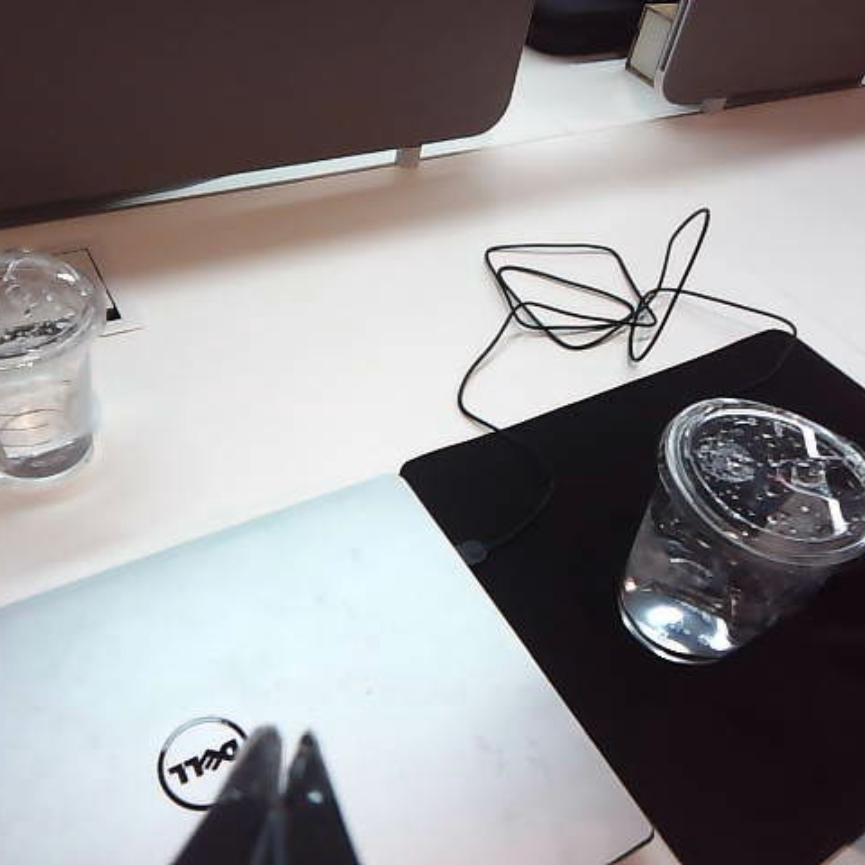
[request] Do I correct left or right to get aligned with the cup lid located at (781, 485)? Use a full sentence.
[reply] To bring the tool in line with the cup lid located at (781, 485), nudge it right.
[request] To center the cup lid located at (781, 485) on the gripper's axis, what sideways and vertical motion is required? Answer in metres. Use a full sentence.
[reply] To center the cup lid located at (781, 485) on the tool axis, the gripper moves 0.19 metres right and 0.12 metres down.
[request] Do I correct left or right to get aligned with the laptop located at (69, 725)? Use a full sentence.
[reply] To bring the tool in line with the laptop located at (69, 725), nudge it left.
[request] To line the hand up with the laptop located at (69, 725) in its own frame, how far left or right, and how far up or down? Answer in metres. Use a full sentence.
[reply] The alignment correction needed for the laptop located at (69, 725) in the gripper frame is 0.12 metres left and 0.21 metres down.
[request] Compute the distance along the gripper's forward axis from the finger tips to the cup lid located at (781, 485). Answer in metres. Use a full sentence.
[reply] Moving straight along its axis, the tool tip reaches the level of the cup lid located at (781, 485) after 0.24 metres.
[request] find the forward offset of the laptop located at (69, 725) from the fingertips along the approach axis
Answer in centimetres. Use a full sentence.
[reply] The remaining forward travel before the fingers are even with the laptop located at (69, 725) is 19 centimetres.
